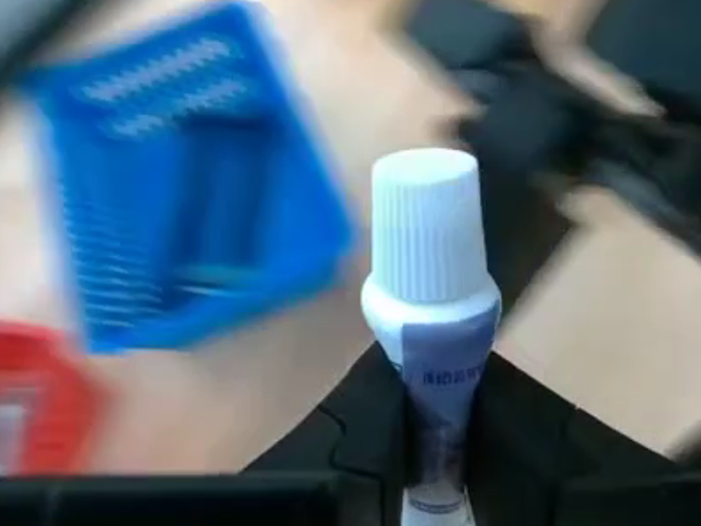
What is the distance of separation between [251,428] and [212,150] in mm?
147

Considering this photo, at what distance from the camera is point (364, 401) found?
78mm

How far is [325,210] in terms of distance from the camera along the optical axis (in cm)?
22.7

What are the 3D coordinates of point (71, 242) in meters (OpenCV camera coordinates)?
(-0.117, -0.008, 0.245)

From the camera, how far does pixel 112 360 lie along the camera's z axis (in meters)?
0.275

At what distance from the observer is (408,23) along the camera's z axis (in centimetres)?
13.7

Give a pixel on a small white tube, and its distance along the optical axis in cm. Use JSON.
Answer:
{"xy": [428, 323], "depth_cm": 7.8}

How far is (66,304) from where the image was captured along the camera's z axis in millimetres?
291

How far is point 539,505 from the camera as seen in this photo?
6.1 cm

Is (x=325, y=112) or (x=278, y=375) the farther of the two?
(x=325, y=112)

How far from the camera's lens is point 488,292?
0.082m

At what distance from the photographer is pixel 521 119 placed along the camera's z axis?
125mm

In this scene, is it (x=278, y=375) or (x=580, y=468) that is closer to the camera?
(x=580, y=468)

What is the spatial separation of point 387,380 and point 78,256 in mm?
200

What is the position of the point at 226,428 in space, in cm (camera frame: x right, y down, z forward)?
(-5.5, 7.3, 25.6)

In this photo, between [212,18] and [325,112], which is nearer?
[212,18]

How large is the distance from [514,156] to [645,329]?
165 millimetres

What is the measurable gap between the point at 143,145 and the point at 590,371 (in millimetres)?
255
